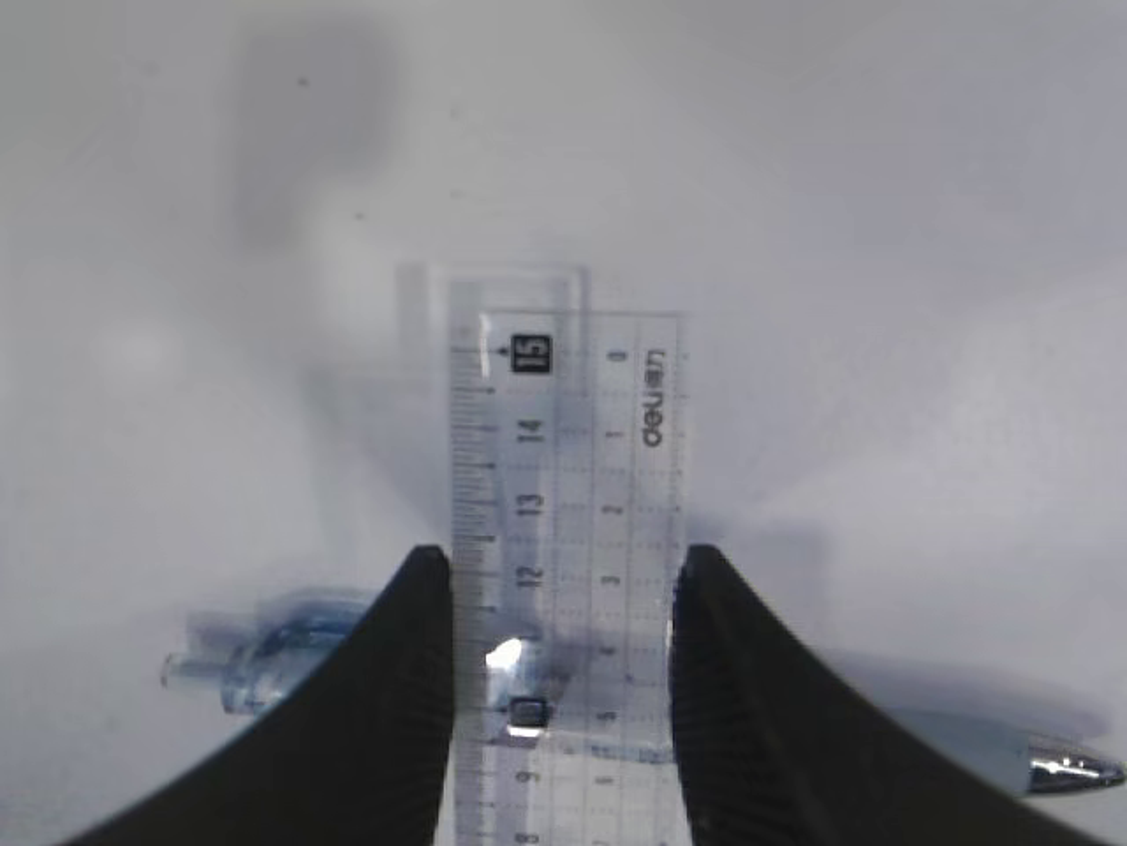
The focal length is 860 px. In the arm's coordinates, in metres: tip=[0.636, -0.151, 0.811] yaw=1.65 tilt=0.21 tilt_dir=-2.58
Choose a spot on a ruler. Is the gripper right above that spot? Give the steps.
Ruler: at (564, 404)
Where the gripper would land: (565, 534)
Error right in the image ≈ 0.000 m
Error up in the image ≈ 0.020 m
Image right, in the arm's axes = (cos(yaw), sin(yaw)) = (cos(1.65), sin(1.65)) = (-0.079, 0.997)
Image up, in the arm's axes = (-sin(yaw), cos(yaw)) = (-0.997, -0.079)
Move = error right × image right + error up × image up = 0.000 × (-0.079, 0.997) + 0.020 × (-0.997, -0.079) = (-0.020, -0.002) m
New position = tip + move = (0.636, -0.151) + (-0.020, -0.002) = (0.616, -0.153) m
Distance to move = √((-0.020)² + (-0.002)²) = 0.02010 m
Lined up (within 0.02 m)? 0.02010 ≥ 0.02, so no
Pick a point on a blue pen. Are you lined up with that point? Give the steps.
Blue pen: at (282, 644)
Where the gripper would land: (565, 534)
Error right in the image ≈ -0.047 m
Error up in the image ≈ -0.021 m
Image right, in the arm's axes = (cos(yaw), sin(yaw)) = (cos(1.65), sin(1.65)) = (-0.079, 0.997)
Image up, in the arm's axes = (-sin(yaw), cos(yaw)) = (-0.997, -0.079)
Move = error right × image right + error up × image up = -0.047 × (-0.079, 0.997) + (-0.021) × (-0.997, -0.079) = (0.025, -0.045) m
New position = tip + move = (0.636, -0.151) + (0.025, -0.045) = (0.661, -0.196) m
Distance to move = √(0.025² + (-0.045)²) = 0.051 m
Lined up (within 0.02 m)? 0.051 ≥ 0.02, so no
